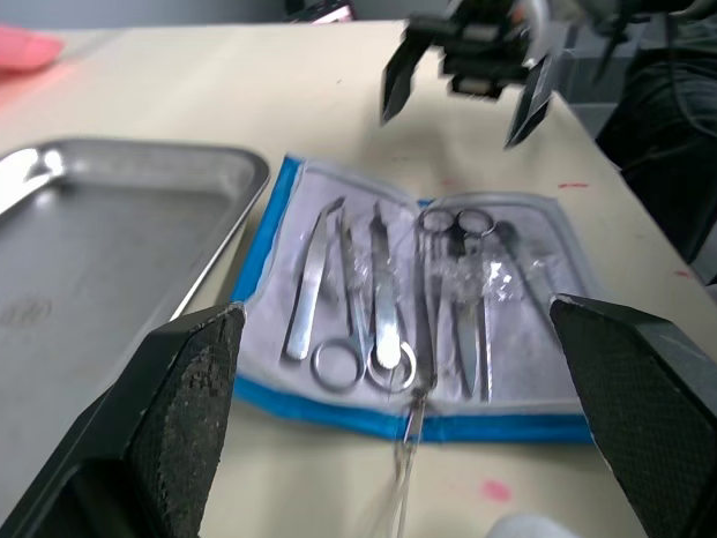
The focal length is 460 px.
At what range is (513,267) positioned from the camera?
0.251 metres

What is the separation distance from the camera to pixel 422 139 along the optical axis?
1.245 feet

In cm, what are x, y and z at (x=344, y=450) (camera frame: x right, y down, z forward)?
(-0.6, 7.3, 18.2)

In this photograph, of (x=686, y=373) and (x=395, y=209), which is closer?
(x=686, y=373)

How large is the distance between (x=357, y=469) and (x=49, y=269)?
236 millimetres

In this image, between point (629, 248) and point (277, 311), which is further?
point (629, 248)

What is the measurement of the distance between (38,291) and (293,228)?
162 millimetres

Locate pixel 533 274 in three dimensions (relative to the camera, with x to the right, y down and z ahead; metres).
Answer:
(0.095, 0.003, 0.246)

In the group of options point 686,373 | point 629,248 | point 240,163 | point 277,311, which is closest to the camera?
point 686,373

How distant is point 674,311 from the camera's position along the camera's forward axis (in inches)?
8.79

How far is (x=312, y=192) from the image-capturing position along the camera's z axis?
273 millimetres

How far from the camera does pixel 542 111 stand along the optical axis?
0.860ft

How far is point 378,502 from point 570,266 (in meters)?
0.164

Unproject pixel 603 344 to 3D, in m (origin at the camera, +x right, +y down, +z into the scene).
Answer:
(0.045, 0.014, 0.082)

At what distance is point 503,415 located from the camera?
0.605ft

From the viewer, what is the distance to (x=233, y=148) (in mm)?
323

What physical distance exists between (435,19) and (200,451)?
0.298m

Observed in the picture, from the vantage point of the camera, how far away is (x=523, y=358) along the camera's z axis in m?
0.205

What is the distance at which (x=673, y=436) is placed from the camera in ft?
0.209

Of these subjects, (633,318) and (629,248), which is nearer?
(633,318)

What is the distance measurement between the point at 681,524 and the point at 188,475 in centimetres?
7.2

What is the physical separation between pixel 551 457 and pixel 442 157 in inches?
9.52

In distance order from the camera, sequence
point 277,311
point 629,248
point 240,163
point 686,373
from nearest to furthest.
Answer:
point 686,373 → point 277,311 → point 629,248 → point 240,163
